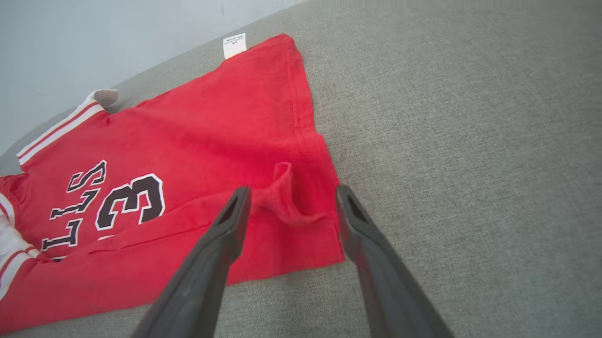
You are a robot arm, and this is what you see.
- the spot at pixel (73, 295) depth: 0.160 meters
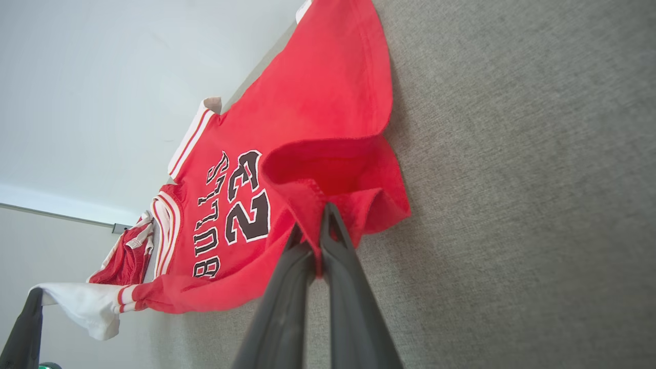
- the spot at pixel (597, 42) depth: 0.094 meters
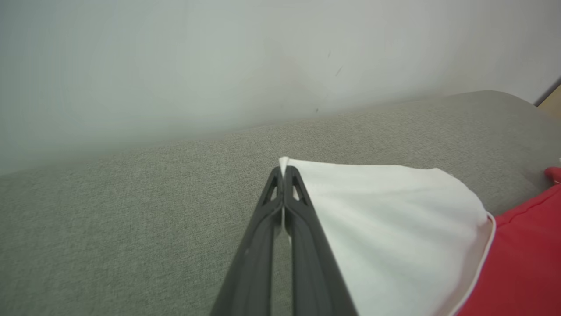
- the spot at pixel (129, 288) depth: 0.135 meters
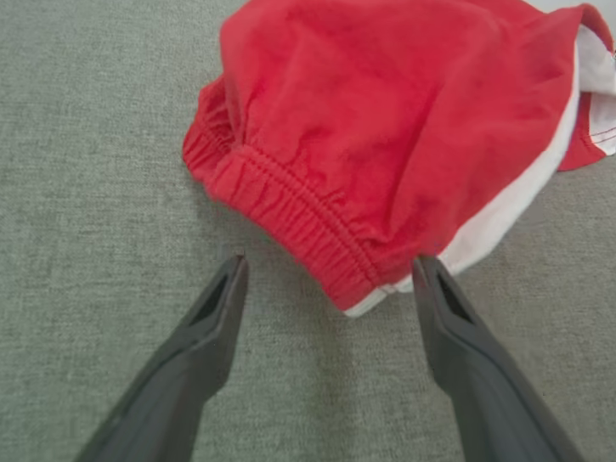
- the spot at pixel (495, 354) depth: 0.073 meters
